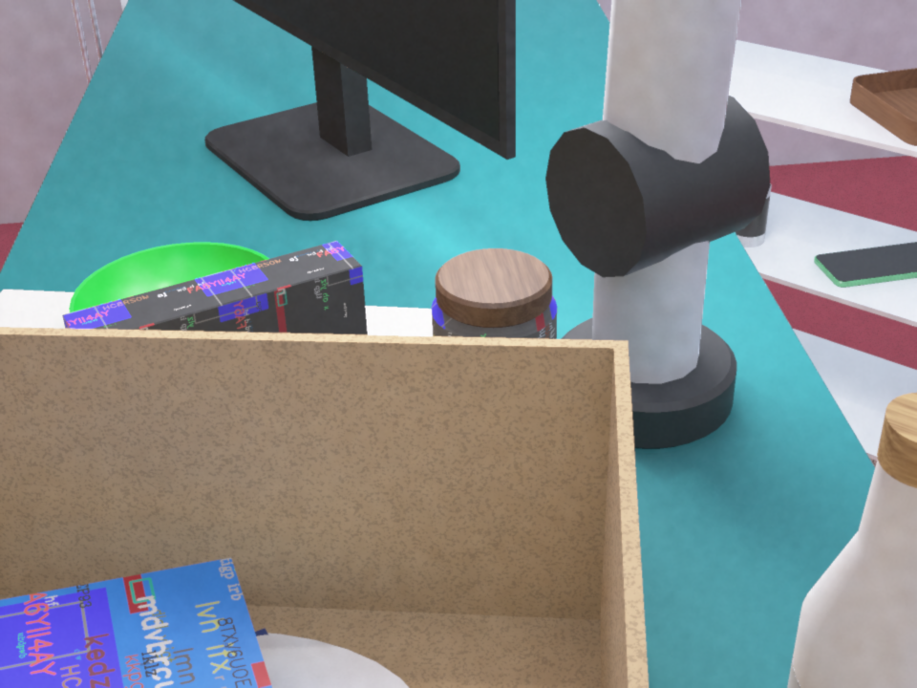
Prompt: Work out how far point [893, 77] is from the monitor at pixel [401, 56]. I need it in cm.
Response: 77.3 centimeters.

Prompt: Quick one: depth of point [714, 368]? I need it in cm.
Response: 76.0 centimeters.

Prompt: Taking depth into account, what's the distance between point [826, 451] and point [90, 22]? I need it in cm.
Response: 249.3 centimeters.

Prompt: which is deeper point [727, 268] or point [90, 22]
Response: Point [90, 22].

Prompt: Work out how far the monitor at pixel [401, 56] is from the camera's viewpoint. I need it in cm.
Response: 94.1 centimeters.

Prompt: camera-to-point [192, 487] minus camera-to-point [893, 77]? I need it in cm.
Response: -85.9 centimeters.

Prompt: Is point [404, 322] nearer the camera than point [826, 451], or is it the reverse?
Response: Point [826, 451].

